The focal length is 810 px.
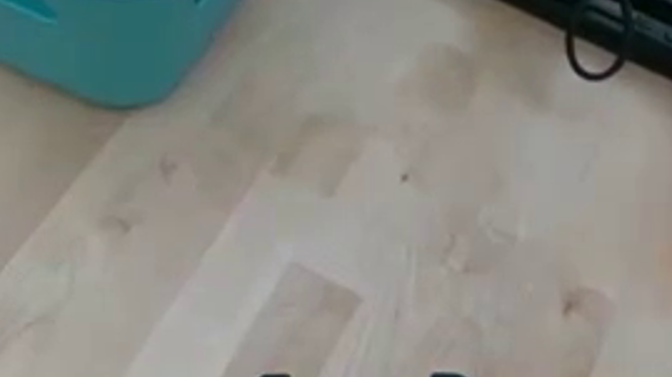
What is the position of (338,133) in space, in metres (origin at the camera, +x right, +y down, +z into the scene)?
(0.001, -0.036, 0.553)

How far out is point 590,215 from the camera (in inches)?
21.71

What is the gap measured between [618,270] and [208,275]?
263 mm

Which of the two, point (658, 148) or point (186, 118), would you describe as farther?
point (658, 148)

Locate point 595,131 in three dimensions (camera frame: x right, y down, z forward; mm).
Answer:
(183, -40, 594)

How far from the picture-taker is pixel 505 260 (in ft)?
1.703

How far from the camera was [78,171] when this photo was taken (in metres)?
0.501

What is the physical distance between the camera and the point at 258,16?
0.601m

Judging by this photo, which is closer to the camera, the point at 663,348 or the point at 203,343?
the point at 203,343

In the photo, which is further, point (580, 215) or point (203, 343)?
point (580, 215)

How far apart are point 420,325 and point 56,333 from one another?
212 millimetres

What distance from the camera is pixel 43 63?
49.3 centimetres

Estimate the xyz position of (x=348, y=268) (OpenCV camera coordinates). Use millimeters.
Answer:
(7, 50, 496)

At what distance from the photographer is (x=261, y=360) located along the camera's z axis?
0.452m

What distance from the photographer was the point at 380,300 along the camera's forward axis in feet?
1.600

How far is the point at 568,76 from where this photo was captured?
2.034 feet

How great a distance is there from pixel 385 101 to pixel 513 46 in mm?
120

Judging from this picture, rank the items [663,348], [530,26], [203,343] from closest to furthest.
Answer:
1. [203,343]
2. [663,348]
3. [530,26]

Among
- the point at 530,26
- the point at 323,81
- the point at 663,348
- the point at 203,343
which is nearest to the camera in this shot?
the point at 203,343

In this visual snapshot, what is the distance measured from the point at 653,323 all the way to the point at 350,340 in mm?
194

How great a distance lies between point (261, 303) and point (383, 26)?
0.249m

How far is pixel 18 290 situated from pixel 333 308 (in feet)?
0.600

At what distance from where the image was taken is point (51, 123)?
0.517 metres
